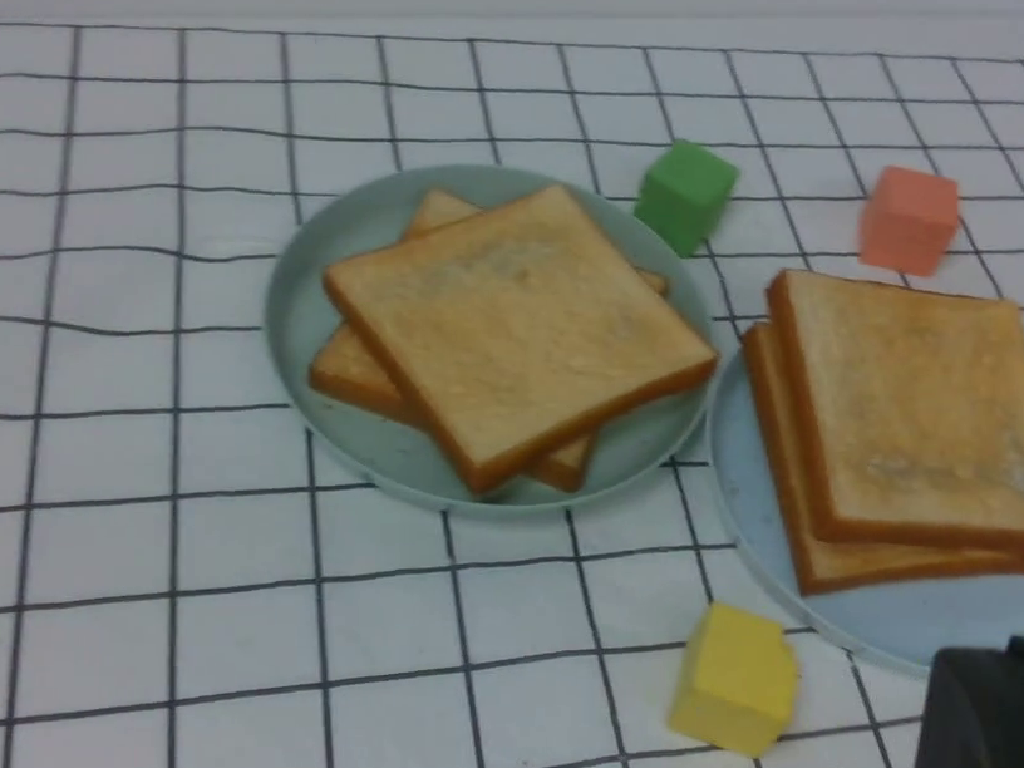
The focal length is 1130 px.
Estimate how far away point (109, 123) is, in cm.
50.9
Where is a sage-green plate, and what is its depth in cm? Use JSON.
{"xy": [390, 452], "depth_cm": 43.4}
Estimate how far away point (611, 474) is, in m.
0.444
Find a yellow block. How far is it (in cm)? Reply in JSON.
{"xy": [737, 675], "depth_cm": 37.2}
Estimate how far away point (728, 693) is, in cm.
36.8
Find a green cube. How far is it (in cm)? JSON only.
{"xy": [687, 186], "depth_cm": 50.9}
